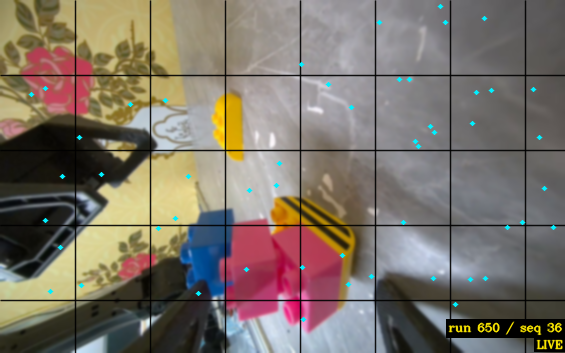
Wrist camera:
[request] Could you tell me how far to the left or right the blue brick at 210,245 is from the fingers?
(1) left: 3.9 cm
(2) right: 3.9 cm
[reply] 1
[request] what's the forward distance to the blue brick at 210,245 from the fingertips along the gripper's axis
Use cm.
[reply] 1.0 cm
